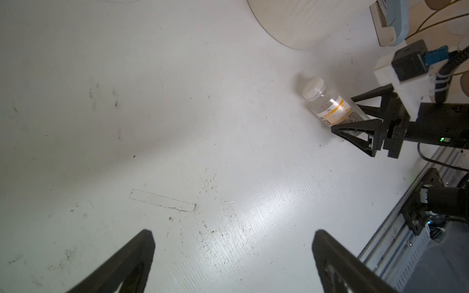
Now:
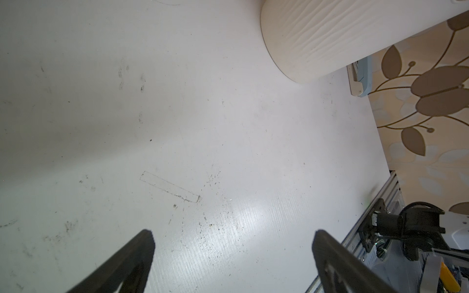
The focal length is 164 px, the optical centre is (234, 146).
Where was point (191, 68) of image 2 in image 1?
[166, 68]
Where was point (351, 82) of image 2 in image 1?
[378, 28]
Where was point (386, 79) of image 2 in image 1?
[432, 11]
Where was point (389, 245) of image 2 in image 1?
[447, 223]
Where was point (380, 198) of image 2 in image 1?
[432, 167]
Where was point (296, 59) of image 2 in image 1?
[292, 22]
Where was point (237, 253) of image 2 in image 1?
[247, 256]
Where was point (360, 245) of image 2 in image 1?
[406, 227]
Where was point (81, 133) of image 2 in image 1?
[63, 164]
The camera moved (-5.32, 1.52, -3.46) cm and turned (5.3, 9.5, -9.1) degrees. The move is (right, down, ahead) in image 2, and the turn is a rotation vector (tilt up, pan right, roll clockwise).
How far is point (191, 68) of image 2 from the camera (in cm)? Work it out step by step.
In image 1: (166, 68)
Lens distortion: small, but non-square pixels can throw off triangulation
Depth by eye ≈ 27.2 cm
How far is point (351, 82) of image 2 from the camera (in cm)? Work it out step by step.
In image 1: (378, 28)
Lens distortion: small, but non-square pixels can throw off triangulation
Depth by eye ≈ 56.9 cm
